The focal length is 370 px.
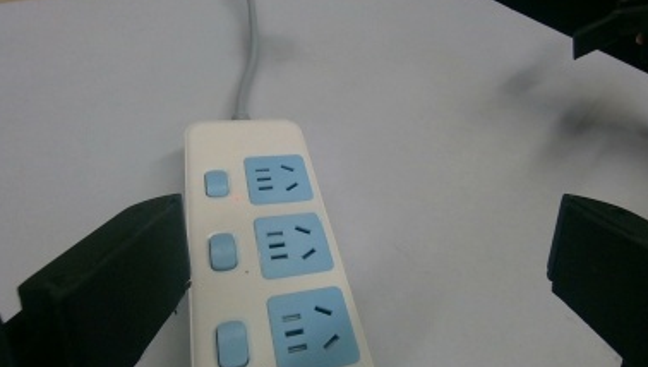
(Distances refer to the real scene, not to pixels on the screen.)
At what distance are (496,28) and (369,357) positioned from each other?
1.502 ft

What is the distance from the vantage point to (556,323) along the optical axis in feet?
0.698

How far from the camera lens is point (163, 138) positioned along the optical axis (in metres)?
0.250

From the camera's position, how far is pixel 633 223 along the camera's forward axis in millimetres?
68

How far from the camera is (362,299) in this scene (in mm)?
203

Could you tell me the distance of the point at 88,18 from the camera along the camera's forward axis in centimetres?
32.2

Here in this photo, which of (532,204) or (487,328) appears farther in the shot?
(532,204)

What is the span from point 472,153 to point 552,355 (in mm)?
156

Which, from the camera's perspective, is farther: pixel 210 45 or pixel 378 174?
pixel 210 45

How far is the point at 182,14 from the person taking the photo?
1.153 ft

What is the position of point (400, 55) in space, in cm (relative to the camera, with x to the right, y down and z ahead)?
(7.8, -13.1, 37.8)

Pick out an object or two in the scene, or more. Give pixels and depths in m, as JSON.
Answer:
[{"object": "strip", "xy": [271, 258], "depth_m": 0.177}]

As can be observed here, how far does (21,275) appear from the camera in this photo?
18.1 centimetres

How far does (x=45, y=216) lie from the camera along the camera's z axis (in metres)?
0.202

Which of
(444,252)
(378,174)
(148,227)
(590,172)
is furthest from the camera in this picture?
(590,172)

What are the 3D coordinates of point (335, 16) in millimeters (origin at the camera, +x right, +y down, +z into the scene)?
(12, -183, 405)

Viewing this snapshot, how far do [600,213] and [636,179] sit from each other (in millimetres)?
329

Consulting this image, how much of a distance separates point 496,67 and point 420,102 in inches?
5.25
